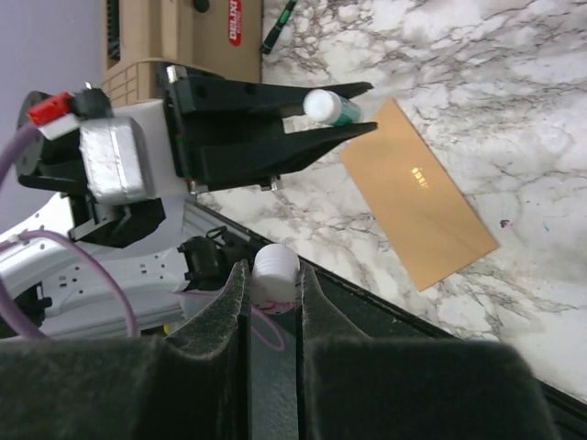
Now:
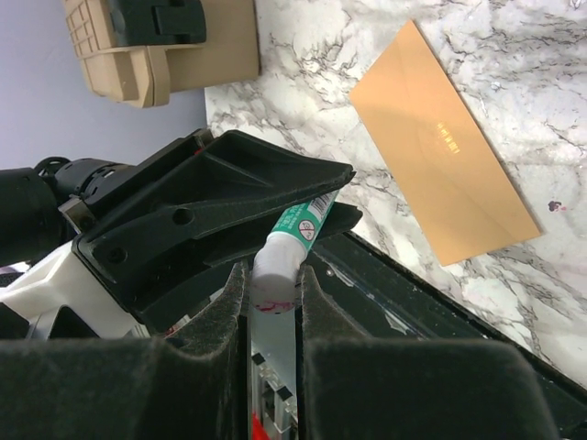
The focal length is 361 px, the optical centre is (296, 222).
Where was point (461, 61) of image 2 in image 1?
[428, 125]
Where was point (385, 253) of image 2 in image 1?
[367, 290]
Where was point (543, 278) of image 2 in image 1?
[503, 285]
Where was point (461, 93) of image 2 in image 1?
[429, 146]
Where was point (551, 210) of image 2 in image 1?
[502, 227]
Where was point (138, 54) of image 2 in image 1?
hidden
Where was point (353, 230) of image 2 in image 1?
[337, 272]
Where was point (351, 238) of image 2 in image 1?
[334, 283]
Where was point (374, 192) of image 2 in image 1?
[358, 234]
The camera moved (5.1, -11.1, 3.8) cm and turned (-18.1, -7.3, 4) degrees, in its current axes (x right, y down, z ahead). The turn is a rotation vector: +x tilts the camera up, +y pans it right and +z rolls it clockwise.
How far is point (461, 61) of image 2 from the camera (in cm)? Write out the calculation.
Match in image 1: (428, 125)
Lens distortion: small
Corrected for the turn = (428, 125) rotated by (18.1, 7.3, -4) degrees = (497, -39)
Parallax in y = -39 − 61 = -100 px
Pixels from centre = -39 − 222 = -261 px
Depth = (focal length × move down − pixels from centre × move ahead) / parallax = (361 × (-11.1) − (-261) × 3.8) / (-100) = (-4007.1 − (-991.8)) / (-100) = -3015.3 / (-100) = 30.2 cm
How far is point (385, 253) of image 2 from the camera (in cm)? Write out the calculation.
Match in image 1: (367, 290)
Lens distortion: small
Corrected for the turn = (367, 290) rotated by (18.1, 7.3, -4) degrees = (417, 168)
Parallax in y = 168 − 253 = -85 px
Pixels from centre = 168 − 222 = -54 px
Depth = (focal length × move down − pixels from centre × move ahead) / parallax = (361 × (-11.1) − (-54) × 3.8) / (-85) = (-4007.1 − (-205.2)) / (-85) = -3801.9 / (-85) = 44.7 cm
